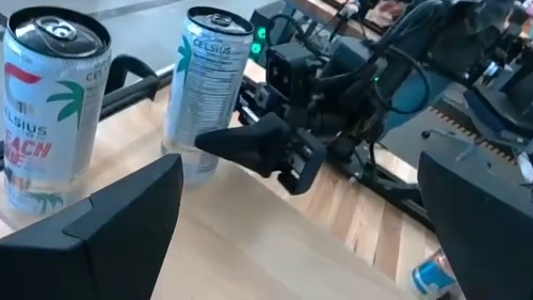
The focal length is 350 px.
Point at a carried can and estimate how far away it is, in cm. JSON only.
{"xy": [210, 87], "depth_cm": 28.0}
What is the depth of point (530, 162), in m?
3.009
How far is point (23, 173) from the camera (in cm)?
23.7
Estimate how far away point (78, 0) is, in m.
2.449
